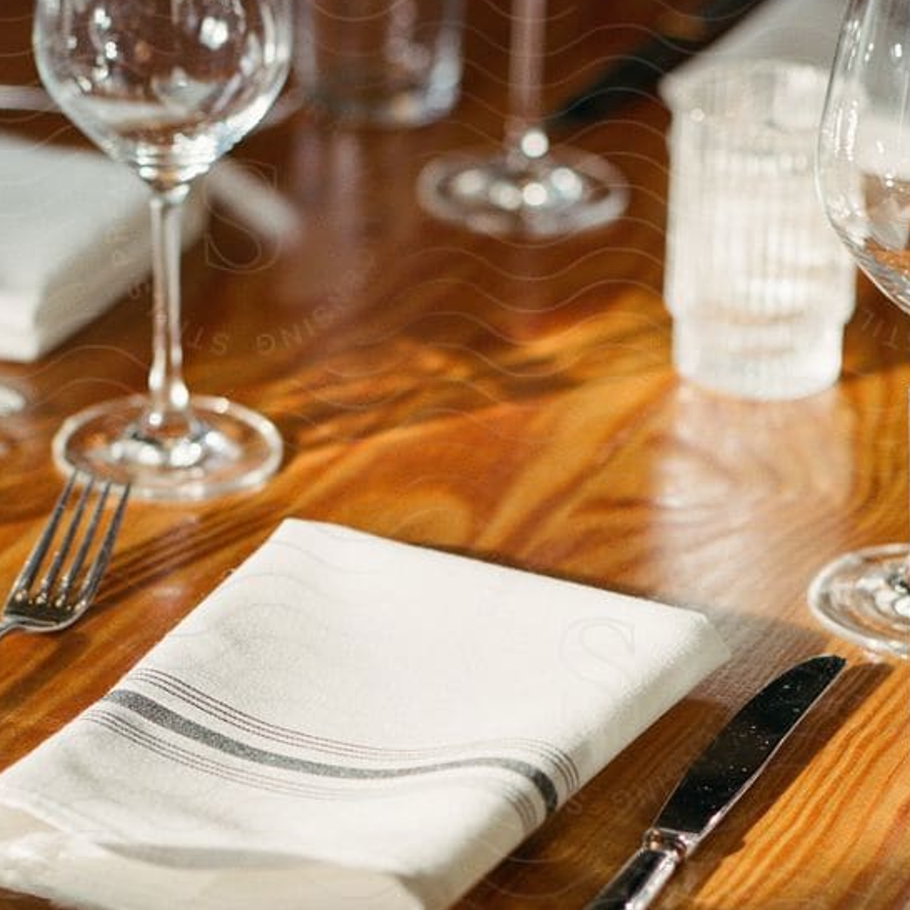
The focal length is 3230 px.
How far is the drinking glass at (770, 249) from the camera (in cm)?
116.1
